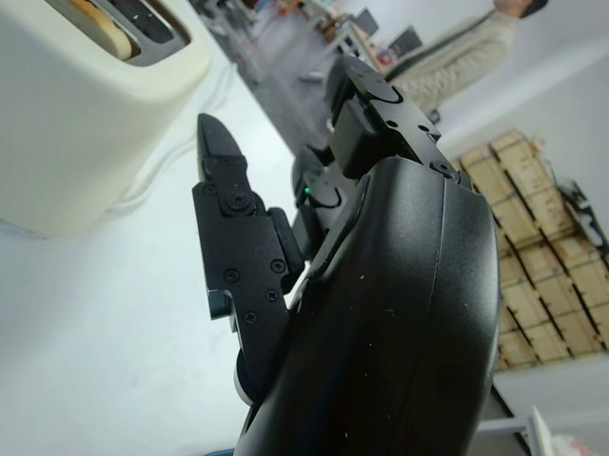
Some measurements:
Question: What's the distance from my viewpoint to point (97,143), in cm? Round it. Format: JSON
Answer: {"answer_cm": 15}

Question: I need to know: is point (133,321) nearer the camera than point (42,389) is? Format: JSON
Answer: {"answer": false}

Question: Could you tell me how far apart point (42,389) and point (133,321) really are, in cm? Round it. Format: JSON
Answer: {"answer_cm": 6}

Question: Identify the one closer to the camera: point (363,315) or point (560,356). Format: JSON
Answer: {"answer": "point (363,315)"}

Question: What's nearer the camera in this picture, point (13,37) or point (591,288)? Format: JSON
Answer: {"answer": "point (13,37)"}

